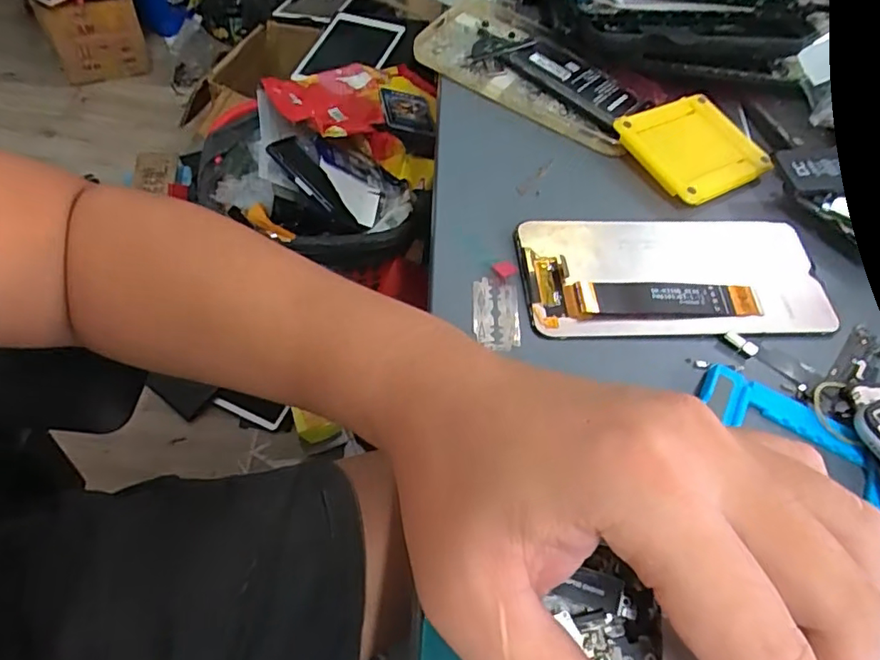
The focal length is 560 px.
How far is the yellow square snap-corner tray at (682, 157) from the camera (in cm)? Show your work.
Endpoints: (613, 124), (772, 167)
Real size ≈ 9.9 cm
Size in pixels = sqrt((772 - 613)^2 + (167 - 124)^2) = 165 px
Depth = focal length * real size / size in pixels = 560 * 9.9 / 165 = 33.6 cm
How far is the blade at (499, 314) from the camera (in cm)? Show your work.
Endpoints: (496, 279), (496, 350)
Real size ≈ 3.4 cm
Size in pixels = 350 - 279 = 71 px
Depth = focal length * real size / size in pixels = 560 * 3.4 / 71 = 26.8 cm
